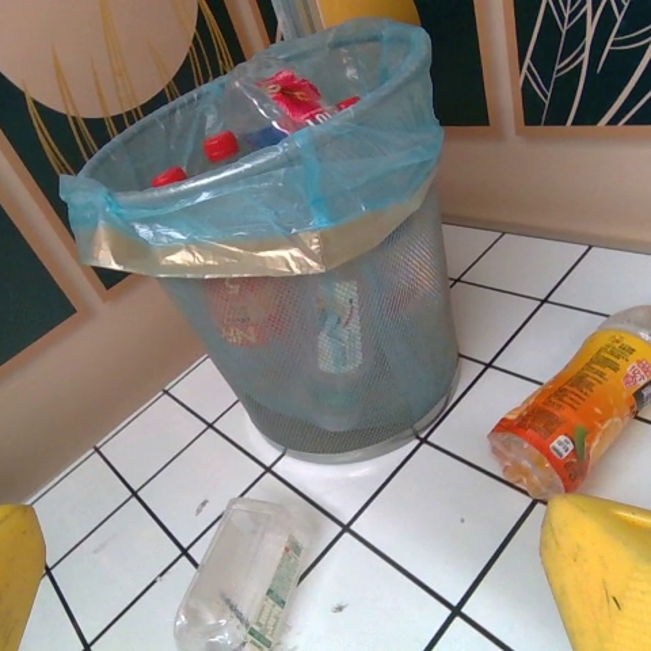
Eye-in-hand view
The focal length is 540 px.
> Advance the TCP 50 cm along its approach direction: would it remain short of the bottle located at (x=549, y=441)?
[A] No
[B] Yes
[A]
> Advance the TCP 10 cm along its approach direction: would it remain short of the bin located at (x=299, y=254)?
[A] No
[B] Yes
[B]
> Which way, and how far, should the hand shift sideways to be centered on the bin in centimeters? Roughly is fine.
right by 1 cm
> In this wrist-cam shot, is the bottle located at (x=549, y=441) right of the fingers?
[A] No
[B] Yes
[B]
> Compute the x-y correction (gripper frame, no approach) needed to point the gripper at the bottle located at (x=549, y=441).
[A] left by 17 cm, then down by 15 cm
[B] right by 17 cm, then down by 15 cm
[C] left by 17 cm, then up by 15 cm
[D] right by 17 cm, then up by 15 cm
[B]
